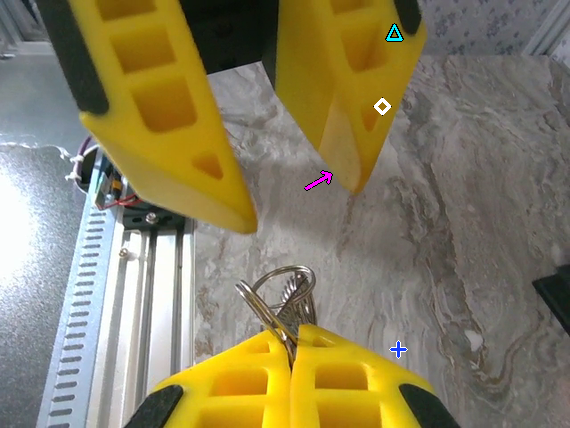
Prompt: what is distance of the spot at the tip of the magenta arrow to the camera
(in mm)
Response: Approximately 479 mm.

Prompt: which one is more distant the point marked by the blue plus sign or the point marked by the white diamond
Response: The point marked by the blue plus sign.

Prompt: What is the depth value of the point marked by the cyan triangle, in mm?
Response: Approximately 79 mm.

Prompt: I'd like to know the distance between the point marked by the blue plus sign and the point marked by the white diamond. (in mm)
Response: Approximately 334 mm.

